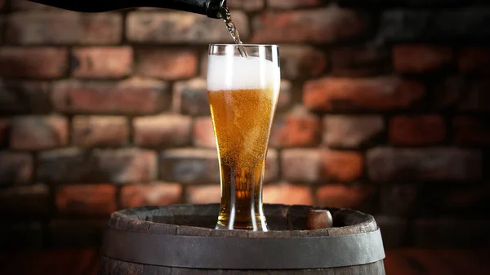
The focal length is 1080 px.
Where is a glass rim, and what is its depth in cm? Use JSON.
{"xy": [244, 45], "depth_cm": 128.2}
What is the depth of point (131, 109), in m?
1.970
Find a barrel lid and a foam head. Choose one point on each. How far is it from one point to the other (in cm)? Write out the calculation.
Barrel lid: pixel (242, 243), depth ~ 115.9 cm
Foam head: pixel (242, 73), depth ~ 127.8 cm
Gap across the image ~ 18.9 cm
Depth gap = 127.8 - 115.9 = 11.9 cm
Straight-line distance = sqrt(gap across the image**2 + depth gap**2) = sqrt(18.9**2 + 11.9**2) = 22.3 cm
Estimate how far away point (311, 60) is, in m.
1.979
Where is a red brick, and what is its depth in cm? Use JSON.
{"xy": [362, 93], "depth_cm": 197.5}
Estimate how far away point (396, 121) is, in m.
1.981
